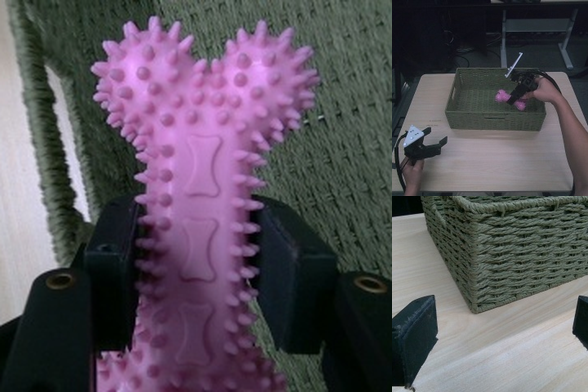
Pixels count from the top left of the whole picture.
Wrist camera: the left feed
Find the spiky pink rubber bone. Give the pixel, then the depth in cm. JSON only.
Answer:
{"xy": [204, 213], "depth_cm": 7.6}

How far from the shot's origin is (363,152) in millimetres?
232

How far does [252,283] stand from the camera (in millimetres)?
91

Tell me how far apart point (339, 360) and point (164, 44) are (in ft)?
0.233

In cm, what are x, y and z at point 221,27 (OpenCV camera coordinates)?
(1.7, -11.8, 25.0)

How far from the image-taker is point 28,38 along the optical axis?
136 millimetres

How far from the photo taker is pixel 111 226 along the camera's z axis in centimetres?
7.7

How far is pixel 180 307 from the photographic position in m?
0.075

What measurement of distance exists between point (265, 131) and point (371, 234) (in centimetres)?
17.6

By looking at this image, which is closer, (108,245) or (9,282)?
(108,245)

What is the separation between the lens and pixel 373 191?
22.9 cm

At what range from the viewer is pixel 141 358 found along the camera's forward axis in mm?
76

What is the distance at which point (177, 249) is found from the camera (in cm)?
7.6

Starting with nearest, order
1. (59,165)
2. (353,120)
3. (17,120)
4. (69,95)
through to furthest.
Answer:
1. (59,165)
2. (69,95)
3. (353,120)
4. (17,120)

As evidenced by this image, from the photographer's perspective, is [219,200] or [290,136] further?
[290,136]

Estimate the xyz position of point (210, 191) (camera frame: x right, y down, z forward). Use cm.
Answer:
(0.3, -0.1, 7.6)

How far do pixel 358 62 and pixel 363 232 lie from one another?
109 mm

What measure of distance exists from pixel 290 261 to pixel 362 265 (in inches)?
6.83
